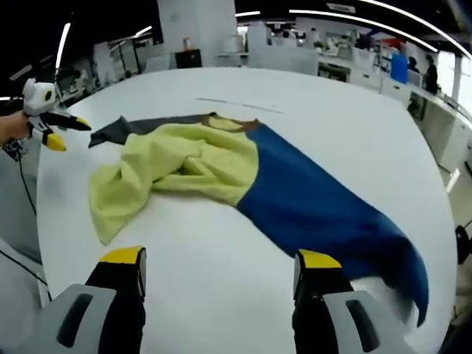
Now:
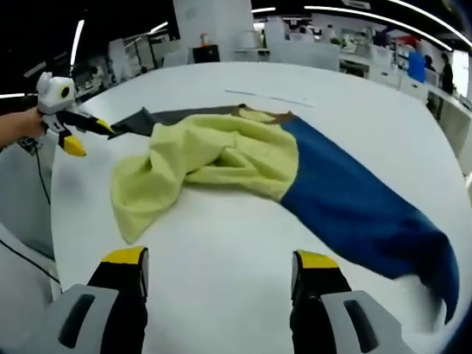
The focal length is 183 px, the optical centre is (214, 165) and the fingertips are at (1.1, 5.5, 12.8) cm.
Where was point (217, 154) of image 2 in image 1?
[181, 163]
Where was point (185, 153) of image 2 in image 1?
[150, 164]
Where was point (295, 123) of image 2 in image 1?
[260, 130]
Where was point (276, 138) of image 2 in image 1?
[239, 146]
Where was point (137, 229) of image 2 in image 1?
[111, 231]
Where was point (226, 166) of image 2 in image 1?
[189, 174]
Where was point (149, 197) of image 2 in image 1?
[121, 202]
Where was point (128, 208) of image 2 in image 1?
[103, 212]
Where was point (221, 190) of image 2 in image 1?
[183, 196]
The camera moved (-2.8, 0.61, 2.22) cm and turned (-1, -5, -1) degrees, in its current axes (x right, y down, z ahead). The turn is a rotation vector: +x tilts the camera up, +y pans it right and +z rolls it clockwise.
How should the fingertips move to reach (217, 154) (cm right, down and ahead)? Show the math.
Same point in image 1: (181, 163)
Lens distortion: small
Without the rotation = (181, 163) rotated by (1, 5, 1) degrees = (197, 159)
Parallax in x = 197 - 217 = -20 px
Pixels from centre = 197 - 214 = -17 px
Depth = (focal length * move right - pixels from centre * move ahead) / parallax = (183 * (-2.8) - (-17) * 2.22) / (-20) = (-512.4 - (-37.74)) / (-20) = -474.66 / (-20) = 23.7 cm
Right of the camera = (x - centre x) * depth / focal length = (217 - 214) * 23.7 / 183 = 0.4 cm
Down from the camera = (y - centre y) * depth / focal length = (154 - 165) * 23.7 / 183 = -1.4 cm
From the fingertips = (right, down, depth) - fingertips = (0.4, -1.4, 23.7) - (1.1, 5.5, 12.8) = (-0.7, -6.9, 10.9) cm
Would closing now pinch that exact spot? no
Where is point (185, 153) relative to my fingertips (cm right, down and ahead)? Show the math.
Same point in image 1: (150, 164)
Lens distortion: too large to triangulate
Estimated depth ≈ 21.4 cm
Right of the camera = (x - centre x) * depth / focal length = (185 - 214) * 21.4 / 183 = -3.4 cm
Down from the camera = (y - centre y) * depth / focal length = (153 - 165) * 21.4 / 183 = -1.4 cm
From the fingertips = (right, down, depth) - fingertips = (-3.4, -1.4, 21.4) - (1.1, 5.5, 12.8) = (-4.5, -6.9, 8.6) cm
Would closing now pinch that exact spot? no
